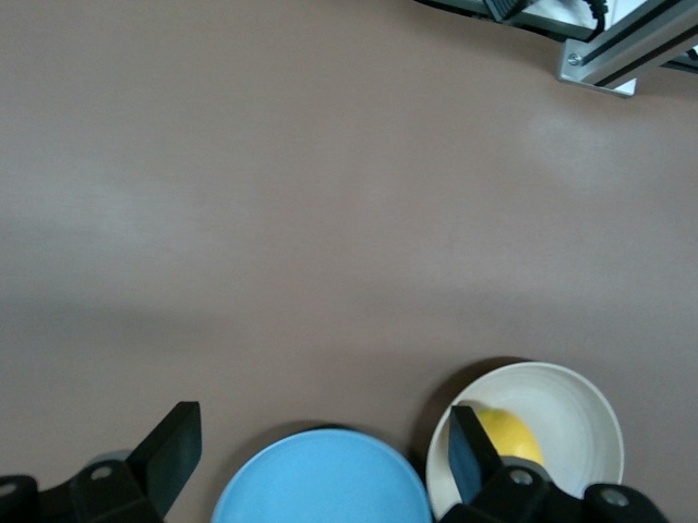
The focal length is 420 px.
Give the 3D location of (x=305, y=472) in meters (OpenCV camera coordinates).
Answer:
(-0.042, 0.185, 0.378)

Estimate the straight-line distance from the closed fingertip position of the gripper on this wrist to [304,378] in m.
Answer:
0.227

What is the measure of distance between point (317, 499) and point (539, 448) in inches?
8.49

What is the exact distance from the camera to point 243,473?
0.365 metres

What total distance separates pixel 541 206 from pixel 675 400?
0.832ft

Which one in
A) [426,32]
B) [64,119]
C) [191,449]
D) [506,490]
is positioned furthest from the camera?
[426,32]

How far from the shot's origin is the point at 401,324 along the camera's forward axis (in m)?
0.398

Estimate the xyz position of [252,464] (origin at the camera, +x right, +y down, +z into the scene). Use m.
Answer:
(-0.087, 0.173, 0.366)

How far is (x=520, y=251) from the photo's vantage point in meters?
0.416

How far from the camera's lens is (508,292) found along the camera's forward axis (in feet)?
1.357

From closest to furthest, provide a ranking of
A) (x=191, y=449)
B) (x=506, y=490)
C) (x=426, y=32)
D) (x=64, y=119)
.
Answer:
(x=506, y=490)
(x=191, y=449)
(x=64, y=119)
(x=426, y=32)

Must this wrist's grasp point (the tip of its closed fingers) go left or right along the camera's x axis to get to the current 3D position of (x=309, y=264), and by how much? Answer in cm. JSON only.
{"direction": "left", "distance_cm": 2.9}

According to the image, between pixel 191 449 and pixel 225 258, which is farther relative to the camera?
pixel 225 258

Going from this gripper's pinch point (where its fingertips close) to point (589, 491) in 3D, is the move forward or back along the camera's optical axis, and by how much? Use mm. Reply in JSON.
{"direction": "back", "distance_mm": 66}

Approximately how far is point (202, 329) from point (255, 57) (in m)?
0.248

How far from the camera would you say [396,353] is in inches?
15.64

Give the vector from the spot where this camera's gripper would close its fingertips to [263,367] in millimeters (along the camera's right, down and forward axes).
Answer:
(-70, 29, 215)

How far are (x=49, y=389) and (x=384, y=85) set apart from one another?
1.305ft

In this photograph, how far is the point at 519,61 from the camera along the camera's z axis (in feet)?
1.361

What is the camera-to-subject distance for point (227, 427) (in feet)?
1.229

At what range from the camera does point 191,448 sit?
14.4 cm

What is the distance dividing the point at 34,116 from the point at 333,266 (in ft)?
0.924

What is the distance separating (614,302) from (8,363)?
1.850 ft

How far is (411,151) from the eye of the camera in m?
0.399

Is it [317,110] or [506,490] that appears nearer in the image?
[506,490]

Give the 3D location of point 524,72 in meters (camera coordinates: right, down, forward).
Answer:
(0.170, -0.192, 0.416)
